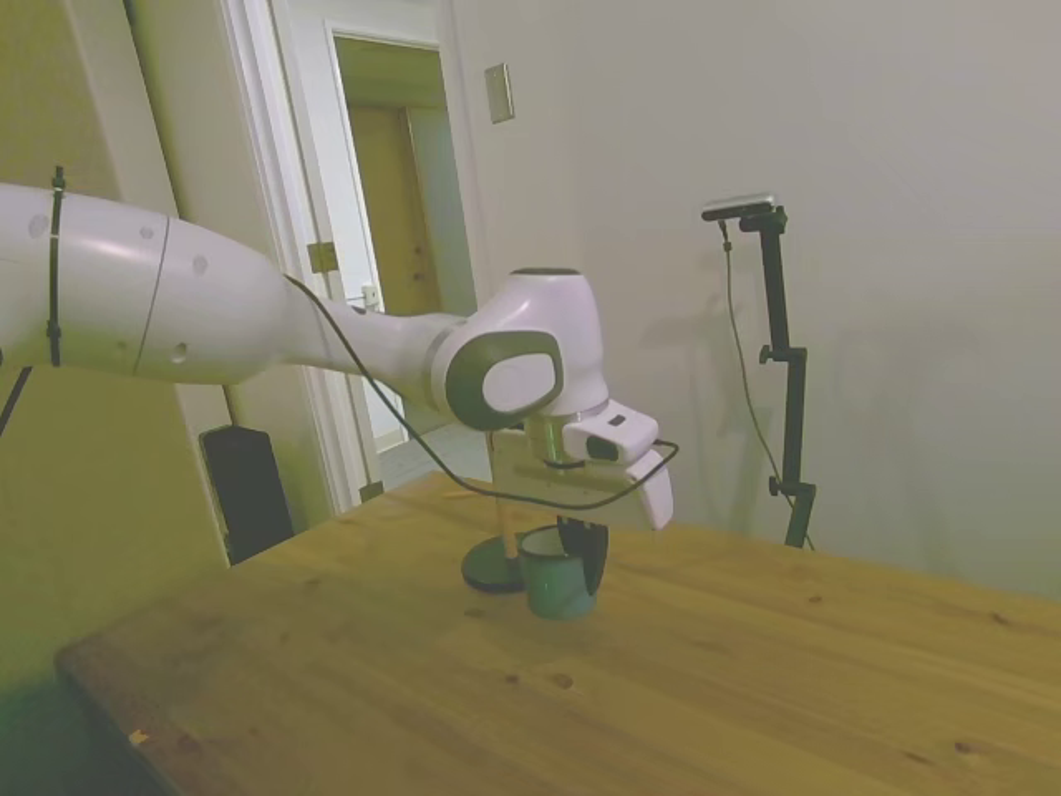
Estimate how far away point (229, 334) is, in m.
0.420
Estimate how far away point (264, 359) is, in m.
0.462
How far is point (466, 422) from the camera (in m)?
0.548
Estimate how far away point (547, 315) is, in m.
0.568
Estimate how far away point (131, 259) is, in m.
0.385
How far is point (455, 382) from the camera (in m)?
0.530
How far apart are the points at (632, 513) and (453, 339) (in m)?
0.236
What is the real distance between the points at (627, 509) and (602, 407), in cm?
10.0
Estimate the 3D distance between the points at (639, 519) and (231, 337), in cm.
38.4
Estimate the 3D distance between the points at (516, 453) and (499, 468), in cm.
3.5
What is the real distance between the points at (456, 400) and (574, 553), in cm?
24.9
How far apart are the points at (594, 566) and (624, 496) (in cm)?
10.7
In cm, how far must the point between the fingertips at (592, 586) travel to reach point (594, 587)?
1.6
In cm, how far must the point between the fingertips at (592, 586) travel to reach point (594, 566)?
3.9
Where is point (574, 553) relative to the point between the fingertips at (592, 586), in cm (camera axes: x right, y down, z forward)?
-2.1, -4.0, -1.6
